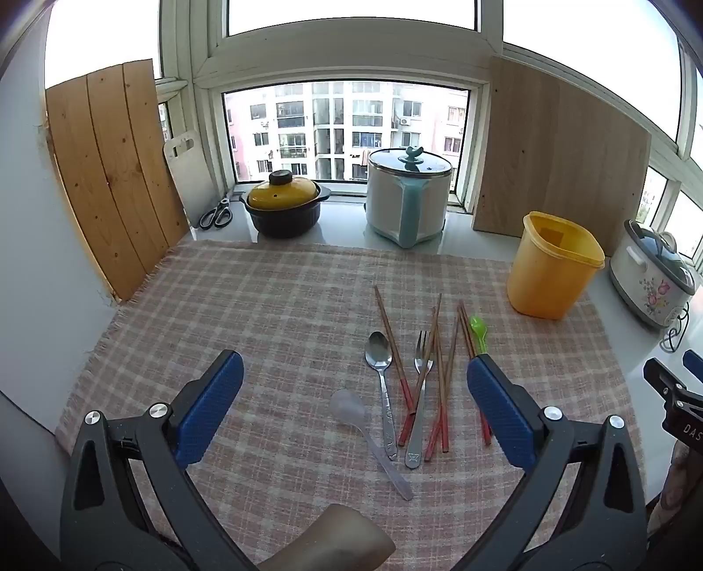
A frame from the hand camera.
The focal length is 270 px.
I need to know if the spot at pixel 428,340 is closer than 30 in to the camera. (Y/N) Y
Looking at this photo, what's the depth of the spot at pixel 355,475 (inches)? Depth: 8.9 in.
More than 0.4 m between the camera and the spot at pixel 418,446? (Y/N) N
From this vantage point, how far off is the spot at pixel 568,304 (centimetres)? 33.8 cm or so.
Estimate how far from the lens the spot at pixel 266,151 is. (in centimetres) The depth is 66.4 cm.
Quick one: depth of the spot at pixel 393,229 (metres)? About 0.507 m.
